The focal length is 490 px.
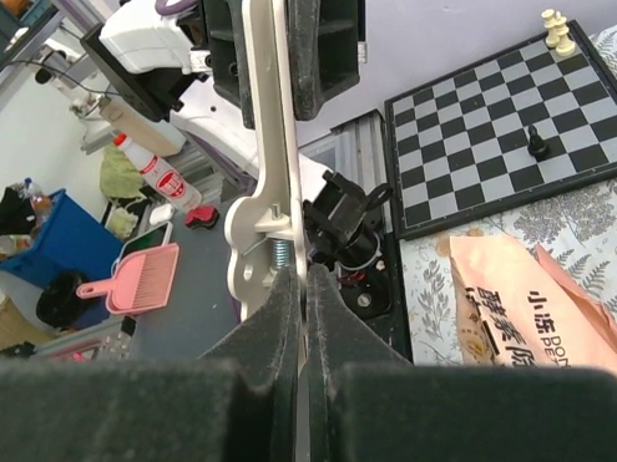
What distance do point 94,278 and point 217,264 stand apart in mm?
1769

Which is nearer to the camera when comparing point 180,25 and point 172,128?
point 180,25

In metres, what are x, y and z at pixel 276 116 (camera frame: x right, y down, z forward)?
(-0.009, -0.032, 0.137)

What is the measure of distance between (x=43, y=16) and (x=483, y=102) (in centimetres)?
73.9

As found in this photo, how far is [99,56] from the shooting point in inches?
19.23

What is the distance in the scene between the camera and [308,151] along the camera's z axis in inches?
36.35

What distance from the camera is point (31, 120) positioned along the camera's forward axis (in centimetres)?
265.5

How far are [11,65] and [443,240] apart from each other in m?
0.71

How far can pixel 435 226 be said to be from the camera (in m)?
0.64

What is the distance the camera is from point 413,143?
0.75 m

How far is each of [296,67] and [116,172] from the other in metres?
3.01

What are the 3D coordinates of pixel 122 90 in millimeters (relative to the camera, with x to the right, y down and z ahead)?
(-203, -154, 529)

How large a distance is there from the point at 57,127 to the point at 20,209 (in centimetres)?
80.0

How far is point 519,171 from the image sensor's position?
0.61 meters

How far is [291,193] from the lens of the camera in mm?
147

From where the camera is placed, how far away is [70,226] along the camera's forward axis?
234.6 cm

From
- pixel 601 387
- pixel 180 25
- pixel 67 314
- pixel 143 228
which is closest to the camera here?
pixel 601 387

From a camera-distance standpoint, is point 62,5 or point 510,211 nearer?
point 510,211

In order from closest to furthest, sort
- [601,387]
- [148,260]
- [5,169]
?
[601,387] < [148,260] < [5,169]

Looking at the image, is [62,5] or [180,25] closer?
[180,25]

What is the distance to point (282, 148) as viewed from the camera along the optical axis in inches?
5.62

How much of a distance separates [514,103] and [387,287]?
320 millimetres

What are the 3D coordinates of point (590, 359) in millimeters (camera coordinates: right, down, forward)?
(196, 89, 340)
